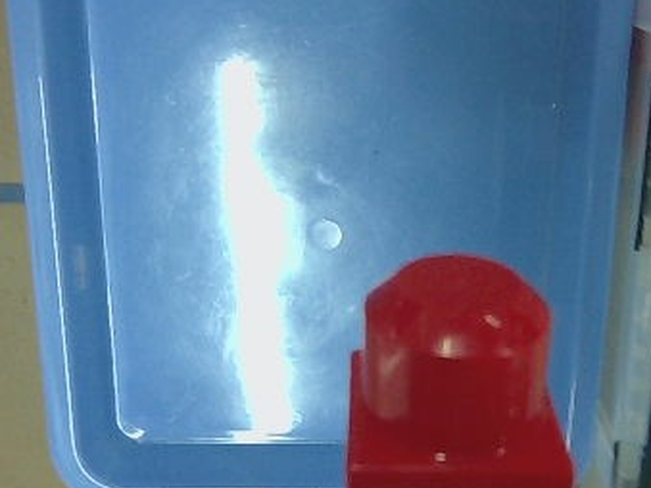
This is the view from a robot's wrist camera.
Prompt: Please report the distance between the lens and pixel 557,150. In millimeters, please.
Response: 411

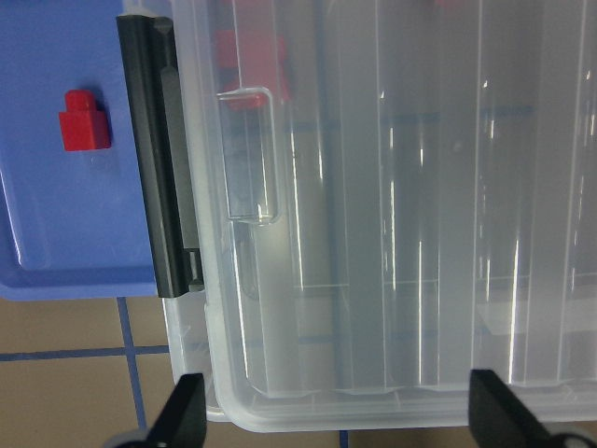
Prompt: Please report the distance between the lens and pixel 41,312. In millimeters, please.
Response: 485

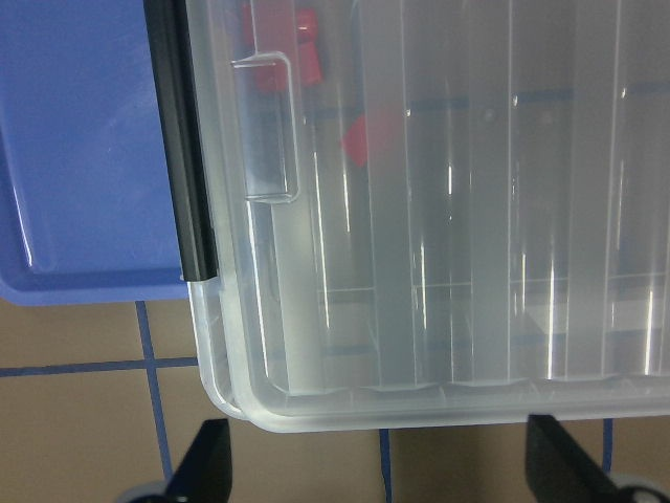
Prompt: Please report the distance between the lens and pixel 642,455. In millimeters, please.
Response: 521

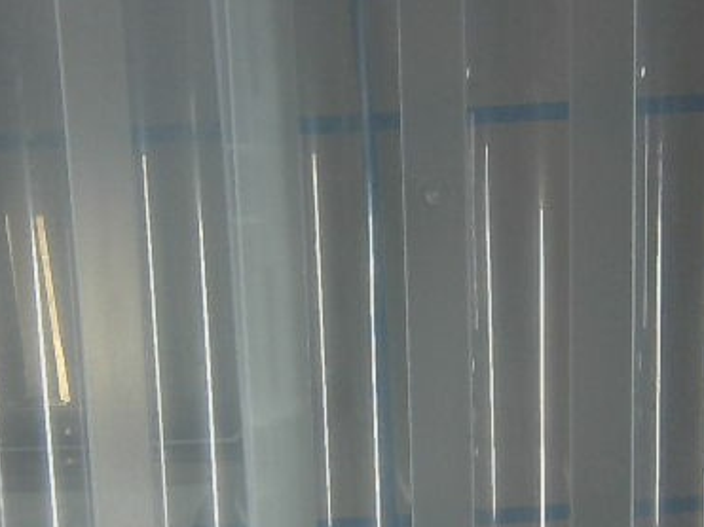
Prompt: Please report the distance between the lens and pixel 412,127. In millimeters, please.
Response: 502

